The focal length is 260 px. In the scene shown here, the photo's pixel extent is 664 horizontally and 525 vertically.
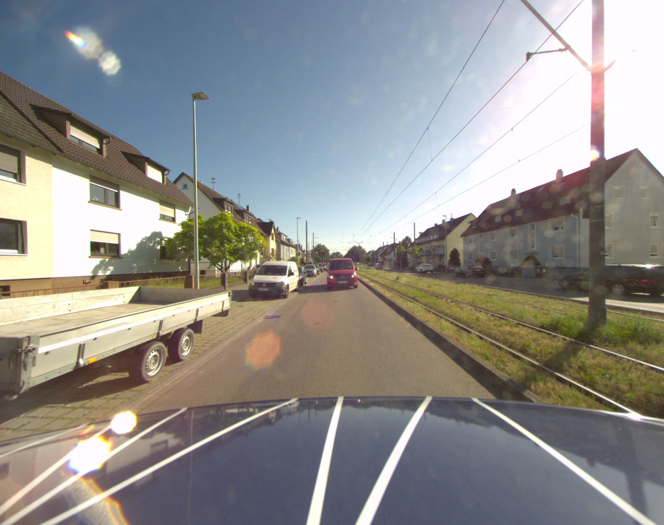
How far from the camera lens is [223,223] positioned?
17641 millimetres

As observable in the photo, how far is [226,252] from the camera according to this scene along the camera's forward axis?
17462mm

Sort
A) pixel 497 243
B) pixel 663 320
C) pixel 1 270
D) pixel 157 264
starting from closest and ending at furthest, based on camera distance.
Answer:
pixel 663 320
pixel 1 270
pixel 157 264
pixel 497 243

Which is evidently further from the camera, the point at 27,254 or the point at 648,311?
the point at 27,254

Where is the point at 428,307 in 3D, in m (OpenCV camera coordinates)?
(3.46, 1.61, 9.12)

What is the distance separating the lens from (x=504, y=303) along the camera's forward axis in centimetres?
997

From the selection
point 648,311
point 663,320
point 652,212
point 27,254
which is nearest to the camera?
point 663,320

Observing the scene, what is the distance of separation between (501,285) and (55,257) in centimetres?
2506

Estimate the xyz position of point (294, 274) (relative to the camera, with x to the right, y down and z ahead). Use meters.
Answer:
(-2.04, 0.70, 14.52)

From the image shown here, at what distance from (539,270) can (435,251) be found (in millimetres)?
32054

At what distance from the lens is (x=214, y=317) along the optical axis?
5.32 m

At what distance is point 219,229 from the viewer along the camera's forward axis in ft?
57.7

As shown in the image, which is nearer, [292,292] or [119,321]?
[119,321]

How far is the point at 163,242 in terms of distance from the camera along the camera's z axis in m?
18.8

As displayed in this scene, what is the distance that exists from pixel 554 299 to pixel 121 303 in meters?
15.5

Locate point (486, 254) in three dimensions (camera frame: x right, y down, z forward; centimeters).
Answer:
(2356, -127, 3870)

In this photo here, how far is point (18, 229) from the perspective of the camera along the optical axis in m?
10.6

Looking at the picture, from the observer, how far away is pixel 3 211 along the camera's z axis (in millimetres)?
9962

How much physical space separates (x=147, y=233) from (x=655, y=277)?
2644 cm

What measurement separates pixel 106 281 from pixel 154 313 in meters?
11.9

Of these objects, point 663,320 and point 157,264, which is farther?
point 157,264

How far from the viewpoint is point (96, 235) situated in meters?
13.7

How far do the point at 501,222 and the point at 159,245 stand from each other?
132 feet
